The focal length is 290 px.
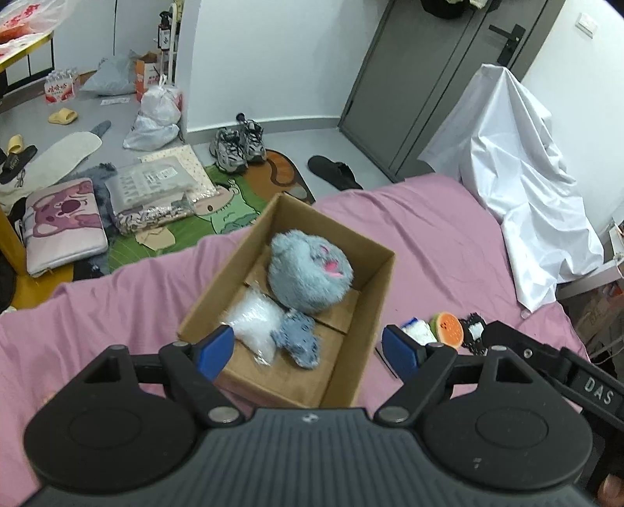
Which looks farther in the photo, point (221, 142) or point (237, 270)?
point (221, 142)

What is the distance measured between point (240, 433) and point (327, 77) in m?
1.494

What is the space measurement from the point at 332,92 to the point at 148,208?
3.521 ft

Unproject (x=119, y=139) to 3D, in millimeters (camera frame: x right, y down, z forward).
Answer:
(-846, -541, 1016)

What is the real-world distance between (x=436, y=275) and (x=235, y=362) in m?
0.315

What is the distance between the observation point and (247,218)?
0.959 m

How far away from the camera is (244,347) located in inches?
11.31

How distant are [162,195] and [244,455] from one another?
96.1 centimetres

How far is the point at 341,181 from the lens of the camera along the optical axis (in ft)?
3.832

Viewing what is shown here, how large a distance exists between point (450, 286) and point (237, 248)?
32.8 centimetres

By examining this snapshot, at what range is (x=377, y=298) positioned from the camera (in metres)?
0.285

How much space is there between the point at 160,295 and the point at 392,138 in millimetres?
1316

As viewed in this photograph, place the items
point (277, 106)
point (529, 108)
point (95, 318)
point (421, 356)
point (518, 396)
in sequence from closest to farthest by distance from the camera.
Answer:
1. point (518, 396)
2. point (421, 356)
3. point (95, 318)
4. point (529, 108)
5. point (277, 106)

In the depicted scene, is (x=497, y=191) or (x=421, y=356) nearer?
(x=421, y=356)

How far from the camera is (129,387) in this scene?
62 millimetres

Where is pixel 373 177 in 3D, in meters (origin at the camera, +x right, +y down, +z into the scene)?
(0.312, -0.403, 1.340)

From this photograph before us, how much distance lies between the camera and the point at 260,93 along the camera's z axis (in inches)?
43.99

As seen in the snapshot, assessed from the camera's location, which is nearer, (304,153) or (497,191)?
(497,191)

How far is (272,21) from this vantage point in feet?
2.734

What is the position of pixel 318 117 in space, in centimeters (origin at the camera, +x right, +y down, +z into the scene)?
(4.9, -75.9, 140.5)

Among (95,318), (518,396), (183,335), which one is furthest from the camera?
(95,318)

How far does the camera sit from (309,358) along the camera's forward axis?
282 millimetres

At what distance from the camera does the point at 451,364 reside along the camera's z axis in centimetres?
8.1
